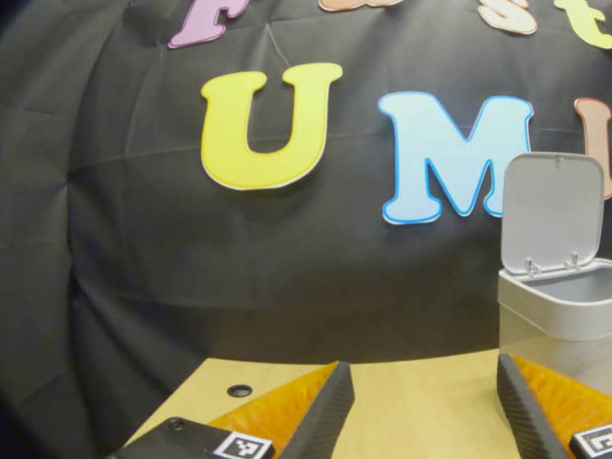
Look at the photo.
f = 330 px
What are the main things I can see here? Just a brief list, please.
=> Gripper fingers, tabletop, open lidded bin, black backdrop, colorful letters
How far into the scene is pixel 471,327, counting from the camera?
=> 668 mm.
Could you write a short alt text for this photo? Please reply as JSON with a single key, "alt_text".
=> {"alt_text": "A robot gripper's view of a wooden tabletop with an open grey bin on the right and colorful cutout letters on a black backdrop."}
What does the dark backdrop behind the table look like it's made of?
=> It seems to be made of black fabric or similar sheeting, with visible creases.
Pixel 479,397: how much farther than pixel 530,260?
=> 70 mm.
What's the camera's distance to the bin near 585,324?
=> 227 mm.
